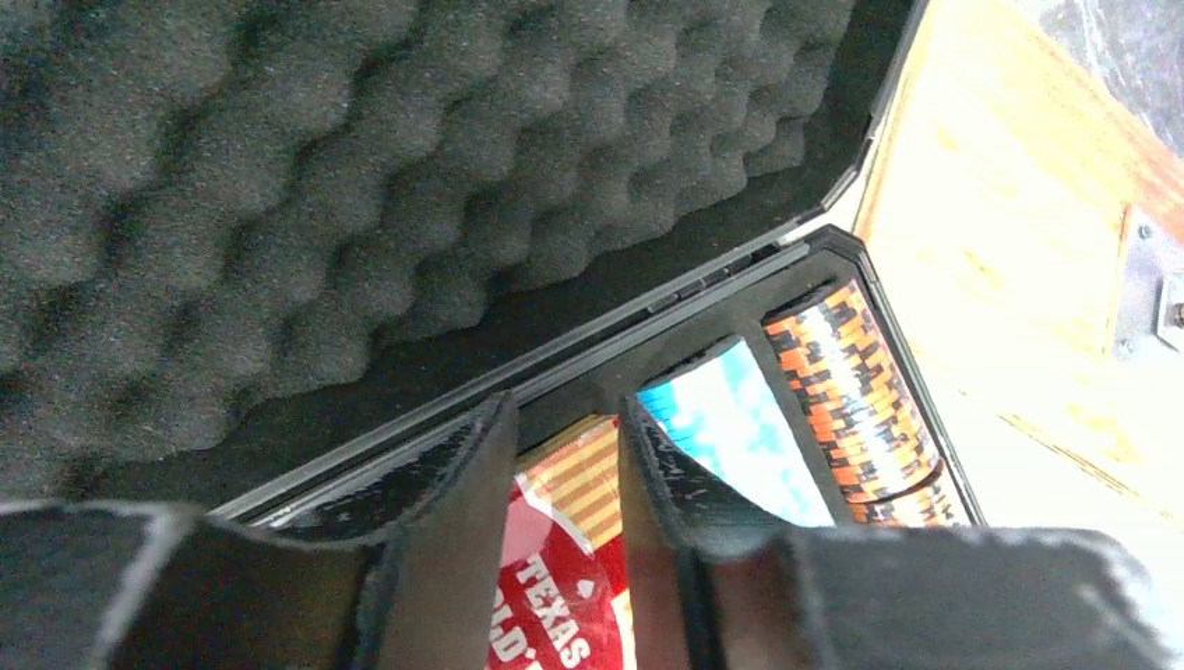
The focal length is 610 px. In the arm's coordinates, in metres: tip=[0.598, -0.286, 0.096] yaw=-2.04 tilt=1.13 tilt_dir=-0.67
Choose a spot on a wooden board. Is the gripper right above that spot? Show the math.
Wooden board: pixel (1017, 159)
Spot straight below the gripper: (543, 414)
Error right in the picture ≈ 0.272 m
Error up in the picture ≈ 0.148 m
Picture right, in the arm's axes = (cos(yaw), sin(yaw)) = (cos(-2.04), sin(-2.04)) = (-0.452, -0.892)
Picture up, in the arm's axes = (-sin(yaw), cos(yaw)) = (0.892, -0.452)
Move = error right × picture right + error up × picture up = 0.272 × (-0.452, -0.892) + 0.148 × (0.892, -0.452) = (0.009, -0.310) m
New position = tip + move = (0.598, -0.286) + (0.009, -0.310) = (0.607, -0.596) m
Length of the move = √(0.009² + (-0.310)²) = 0.310 m
Lined up (within 0.02 m)? 0.310 ≥ 0.02, so no
